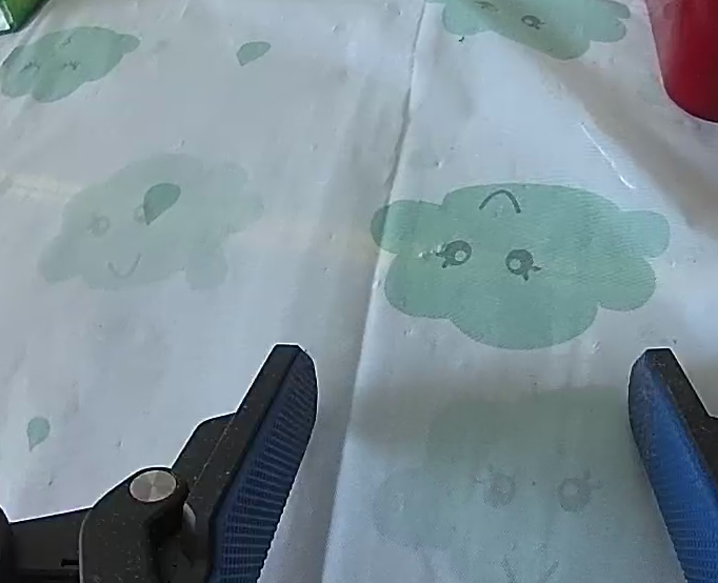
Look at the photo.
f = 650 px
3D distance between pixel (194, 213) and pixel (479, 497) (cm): 10.4
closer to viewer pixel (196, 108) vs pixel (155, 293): pixel (155, 293)
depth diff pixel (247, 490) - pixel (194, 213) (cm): -8.0
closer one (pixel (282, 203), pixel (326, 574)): pixel (326, 574)
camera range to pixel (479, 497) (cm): 11.9
